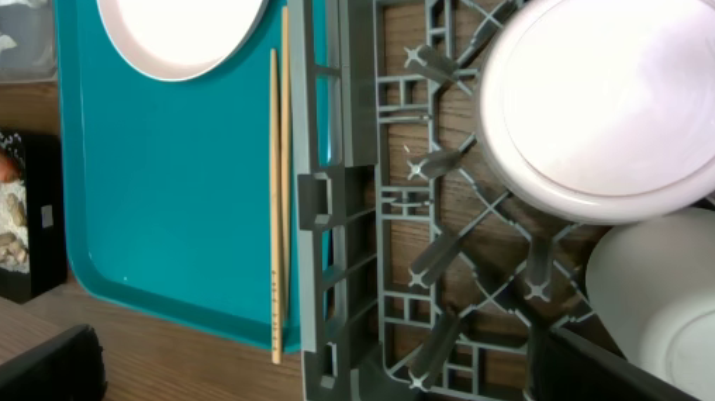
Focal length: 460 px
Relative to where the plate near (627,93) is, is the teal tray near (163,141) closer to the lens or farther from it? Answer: farther
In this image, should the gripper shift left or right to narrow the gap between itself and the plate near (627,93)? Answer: right
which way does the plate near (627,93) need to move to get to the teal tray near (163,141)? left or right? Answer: left
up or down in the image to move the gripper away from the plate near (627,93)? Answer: down
